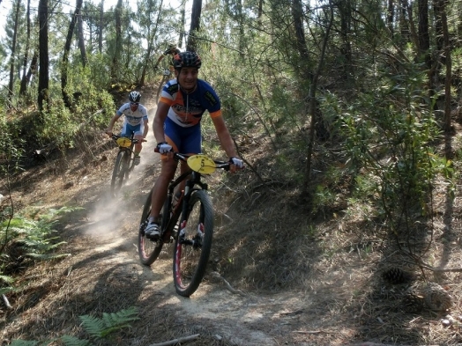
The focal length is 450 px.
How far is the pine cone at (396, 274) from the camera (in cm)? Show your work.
Edges: (381, 275), (412, 275)
True span ≈ 24.3 cm
Span in the image = 412 − 381 = 31 px
Distance = focal length × true span / span in the image = 450 × 24.3 / 31 = 352.7 cm
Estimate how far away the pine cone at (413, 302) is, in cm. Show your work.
Edges: (402, 302), (423, 302)
True span ≈ 15.3 cm
Span in the image = 423 − 402 = 21 px
Distance = focal length × true span / span in the image = 450 × 15.3 / 21 = 327.9 cm
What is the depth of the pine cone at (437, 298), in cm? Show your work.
Edges: (423, 298), (452, 298)
True span ≈ 20.1 cm
Span in the image = 452 − 423 = 29 px
Distance = focal length × true span / span in the image = 450 × 20.1 / 29 = 311.9 cm
